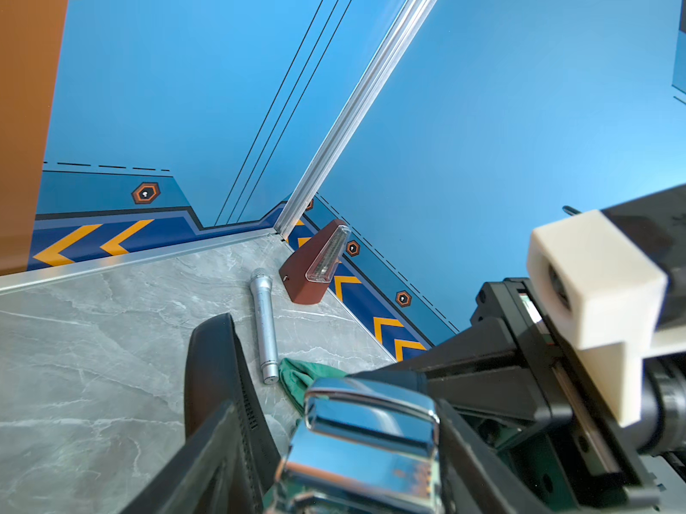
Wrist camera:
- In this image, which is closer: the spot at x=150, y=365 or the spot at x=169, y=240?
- The spot at x=150, y=365.
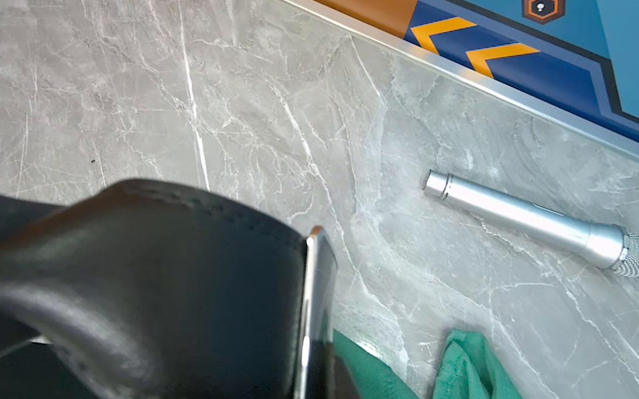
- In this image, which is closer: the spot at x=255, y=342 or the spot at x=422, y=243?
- The spot at x=255, y=342.
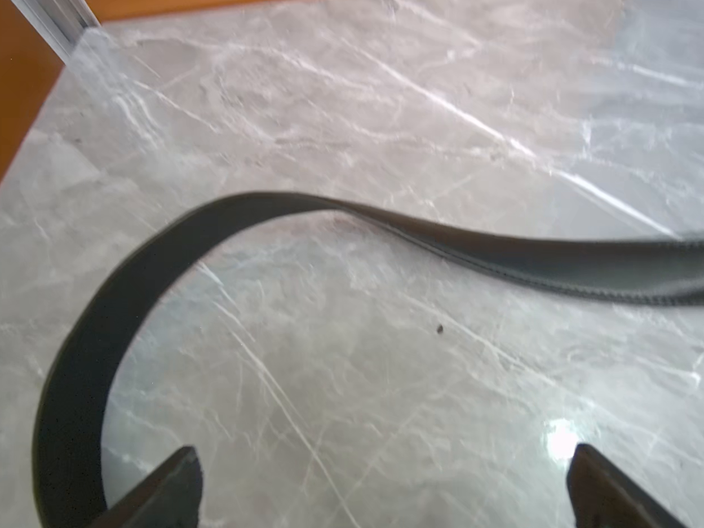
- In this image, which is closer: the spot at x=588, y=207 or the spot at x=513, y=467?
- The spot at x=513, y=467.
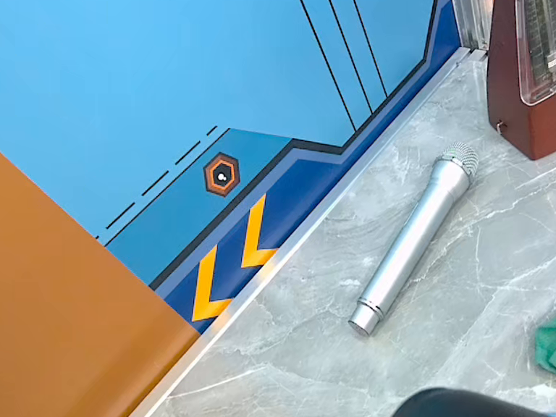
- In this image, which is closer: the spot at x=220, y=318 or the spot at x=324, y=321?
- The spot at x=324, y=321.
